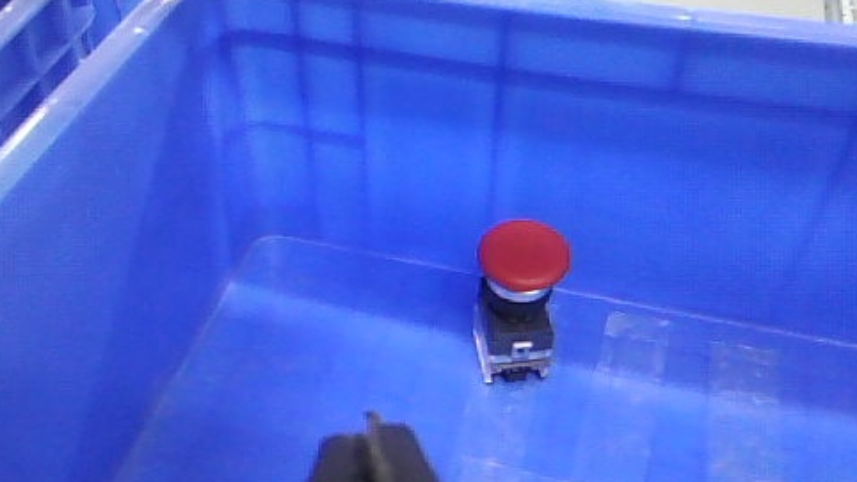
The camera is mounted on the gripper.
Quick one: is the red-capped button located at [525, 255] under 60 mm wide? yes
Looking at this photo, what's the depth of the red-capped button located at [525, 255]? roughly 35.1 cm
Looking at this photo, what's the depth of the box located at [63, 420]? roughly 31.8 cm
